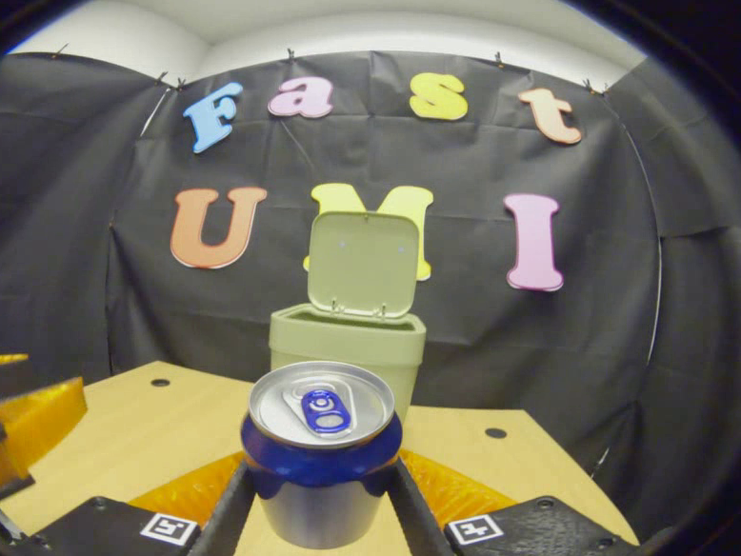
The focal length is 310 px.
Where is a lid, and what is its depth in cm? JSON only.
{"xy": [362, 243], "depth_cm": 51.3}
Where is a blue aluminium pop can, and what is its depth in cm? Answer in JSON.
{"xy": [319, 426], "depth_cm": 9.7}
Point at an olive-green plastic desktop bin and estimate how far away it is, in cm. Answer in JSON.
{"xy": [310, 330], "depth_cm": 36.1}
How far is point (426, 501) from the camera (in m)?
0.084
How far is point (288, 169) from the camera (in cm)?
83.1
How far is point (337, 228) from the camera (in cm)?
51.3
